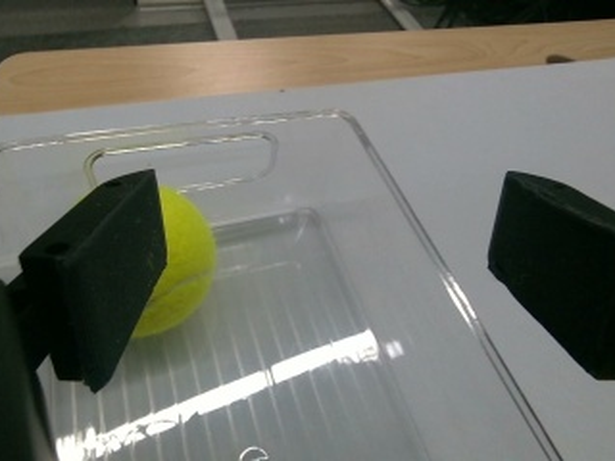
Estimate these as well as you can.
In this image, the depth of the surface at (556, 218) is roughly eight centimetres.
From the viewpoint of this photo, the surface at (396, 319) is twenty-two centimetres away.
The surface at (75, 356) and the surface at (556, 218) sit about nine centimetres from each other.
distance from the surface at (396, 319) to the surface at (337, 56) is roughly twenty-eight centimetres
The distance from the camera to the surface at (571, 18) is one hundred thirty-seven centimetres.
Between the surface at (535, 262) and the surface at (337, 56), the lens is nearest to the surface at (535, 262).
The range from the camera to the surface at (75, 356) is seven centimetres.
